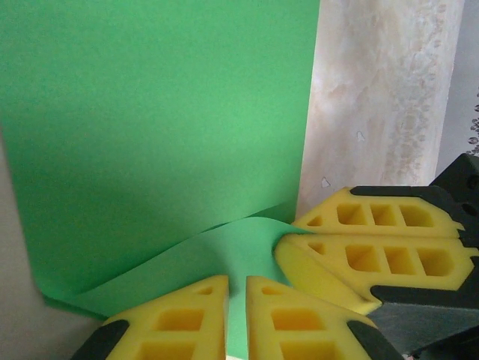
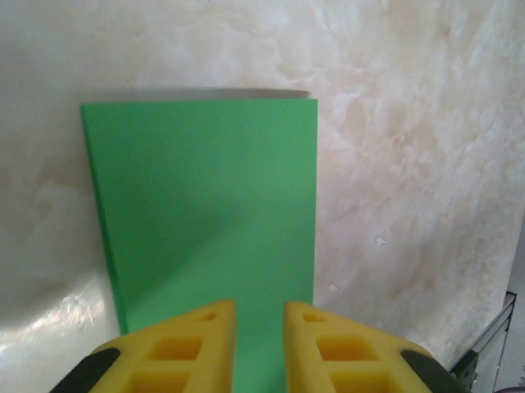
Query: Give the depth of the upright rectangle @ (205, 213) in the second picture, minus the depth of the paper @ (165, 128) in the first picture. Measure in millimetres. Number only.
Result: 44
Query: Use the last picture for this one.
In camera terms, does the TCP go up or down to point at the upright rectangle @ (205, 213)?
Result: up
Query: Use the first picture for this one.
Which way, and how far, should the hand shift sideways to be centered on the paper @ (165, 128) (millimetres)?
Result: left 18
